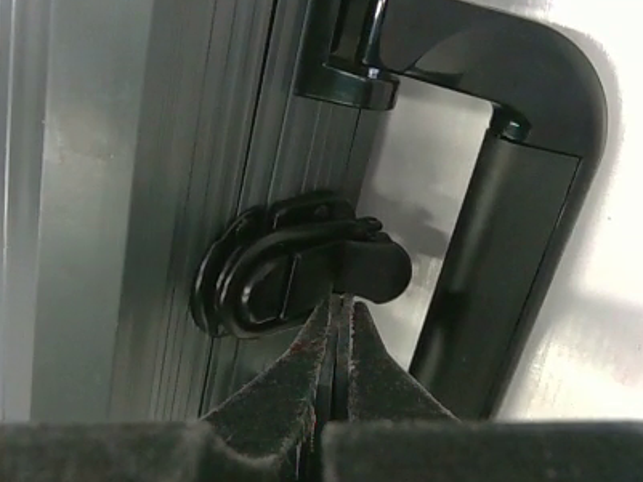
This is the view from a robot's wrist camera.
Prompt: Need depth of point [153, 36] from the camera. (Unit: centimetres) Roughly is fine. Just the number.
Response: 11

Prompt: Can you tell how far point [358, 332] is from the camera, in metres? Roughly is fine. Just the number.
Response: 0.12

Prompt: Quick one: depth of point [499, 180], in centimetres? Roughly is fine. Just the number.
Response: 15

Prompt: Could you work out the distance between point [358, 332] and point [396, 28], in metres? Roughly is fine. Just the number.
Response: 0.07

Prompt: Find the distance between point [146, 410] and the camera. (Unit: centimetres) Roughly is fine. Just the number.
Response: 15

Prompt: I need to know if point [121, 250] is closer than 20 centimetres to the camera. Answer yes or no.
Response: Yes

